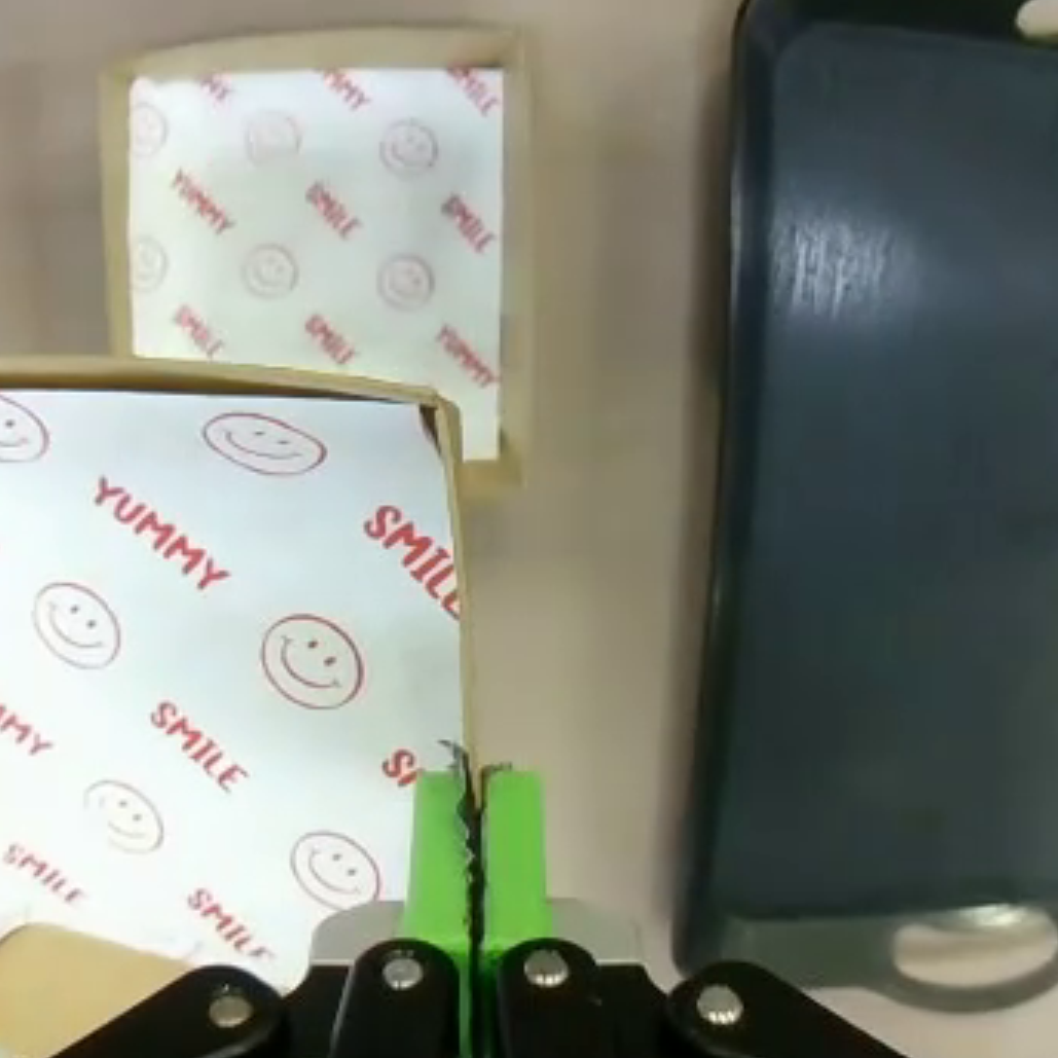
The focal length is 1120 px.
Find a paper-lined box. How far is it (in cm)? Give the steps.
Position in the image: (313, 189)
Opposite edges: (108, 264), (524, 257)
Span in pixels = sqrt((524 - 108)**2 + (264 - 257)**2) = 416 px
Physical span ~ 14.0 cm
Distance = focal length * physical span / span in pixels = 1120 * 14.0 / 416 = 37.7 cm
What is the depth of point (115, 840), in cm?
17.2
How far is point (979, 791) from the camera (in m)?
0.420
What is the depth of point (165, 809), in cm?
16.6
